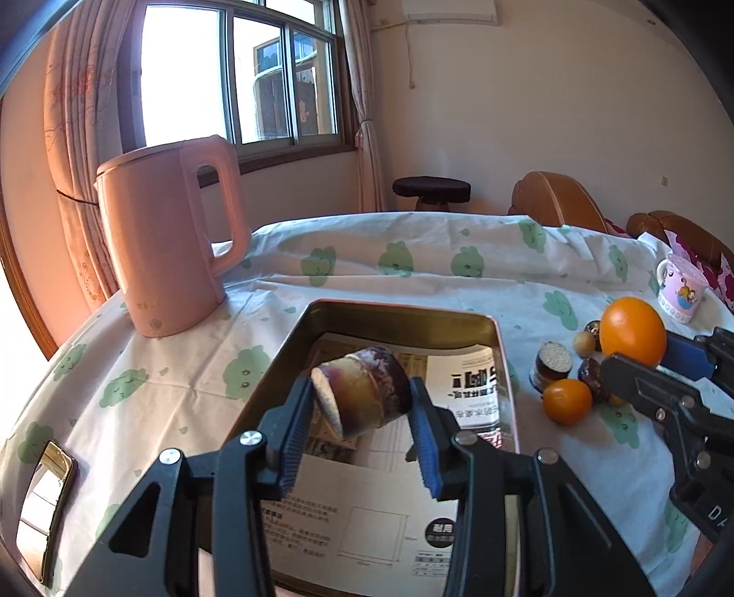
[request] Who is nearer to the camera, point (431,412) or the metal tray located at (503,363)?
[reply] Point (431,412)
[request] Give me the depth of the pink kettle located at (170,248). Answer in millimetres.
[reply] About 248 mm
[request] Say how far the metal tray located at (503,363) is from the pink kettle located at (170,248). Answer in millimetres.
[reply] About 325 mm
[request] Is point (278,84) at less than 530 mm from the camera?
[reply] No
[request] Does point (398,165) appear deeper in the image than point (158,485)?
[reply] Yes
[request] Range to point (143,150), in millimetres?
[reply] About 179 mm
